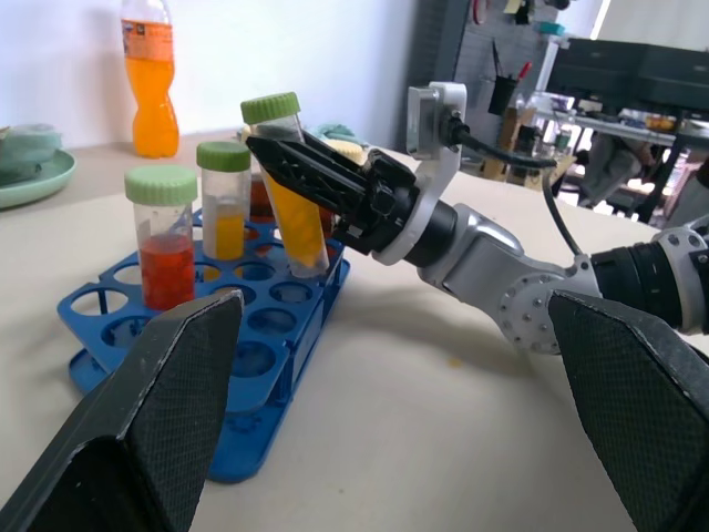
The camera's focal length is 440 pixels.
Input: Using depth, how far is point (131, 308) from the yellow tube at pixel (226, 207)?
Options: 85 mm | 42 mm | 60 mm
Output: 85 mm
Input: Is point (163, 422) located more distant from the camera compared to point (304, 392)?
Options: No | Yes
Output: No
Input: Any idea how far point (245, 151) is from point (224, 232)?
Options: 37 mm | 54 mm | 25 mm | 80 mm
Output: 54 mm
